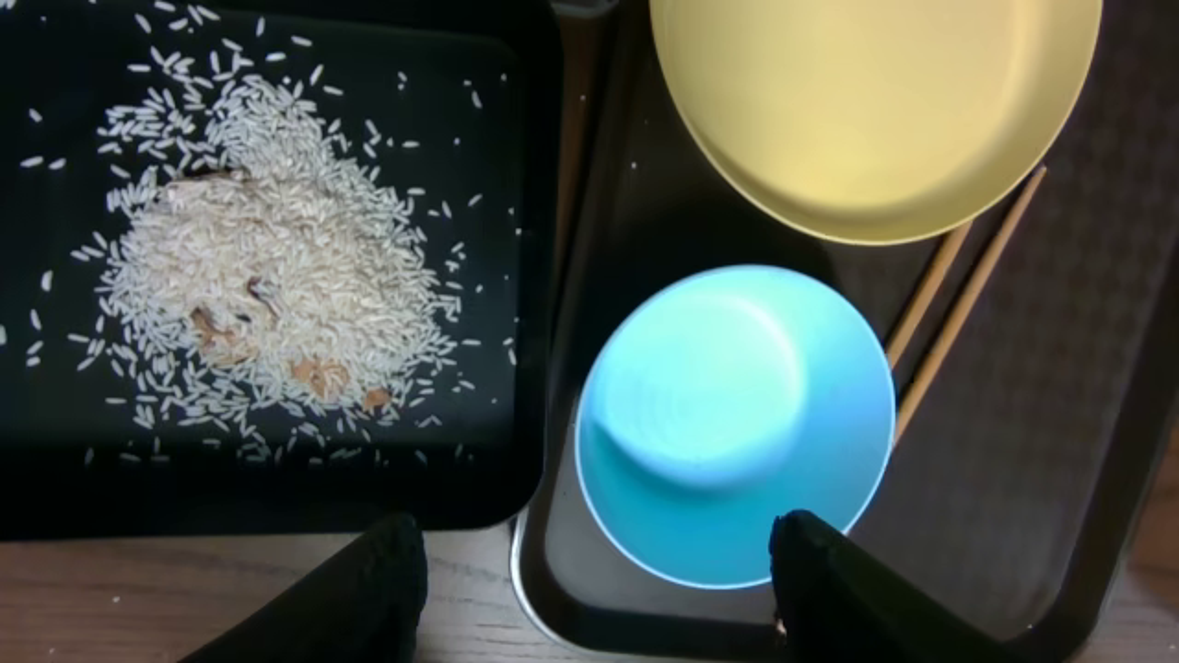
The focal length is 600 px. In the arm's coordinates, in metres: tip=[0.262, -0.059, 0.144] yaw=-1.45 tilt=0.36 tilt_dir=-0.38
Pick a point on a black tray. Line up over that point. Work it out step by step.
Black tray: pixel (483, 468)
Where the gripper would land: (526, 367)
Gap right in the picture ≈ -0.017 m
Gap up in the picture ≈ -0.042 m
Picture right, in the arm's axes = (cos(yaw), sin(yaw)) = (cos(-1.45), sin(-1.45)) = (0.121, -0.993)
Picture up, in the arm's axes = (-sin(yaw), cos(yaw)) = (0.993, 0.121)
Move = gap right * picture right + gap up * picture up = -0.017 * (0.121, -0.993) + (-0.042) * (0.993, 0.121) = (-0.044, 0.012) m
New position = tip + move = (0.262, -0.059) + (-0.044, 0.012) = (0.218, -0.047) m
Distance to move = sqrt((-0.044)^2 + 0.012^2) = 0.046 m
Lined up already (within 0.02 m)? 0.046 >= 0.02, so no
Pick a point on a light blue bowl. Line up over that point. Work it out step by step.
Light blue bowl: pixel (728, 424)
Where the gripper would land: (526, 367)
Gap right in the picture ≈ 0.088 m
Gap up in the picture ≈ -0.029 m
Picture right, in the arm's axes = (cos(yaw), sin(yaw)) = (cos(-1.45), sin(-1.45)) = (0.121, -0.993)
Picture up, in the arm's axes = (-sin(yaw), cos(yaw)) = (0.993, 0.121)
Move = gap right * picture right + gap up * picture up = 0.088 * (0.121, -0.993) + (-0.029) * (0.993, 0.121) = (-0.018, -0.091) m
New position = tip + move = (0.262, -0.059) + (-0.018, -0.091) = (0.244, -0.150) m
Distance to move = sqrt((-0.018)^2 + (-0.091)^2) = 0.093 m
Lined up already (within 0.02 m)? 0.093 >= 0.02, so no
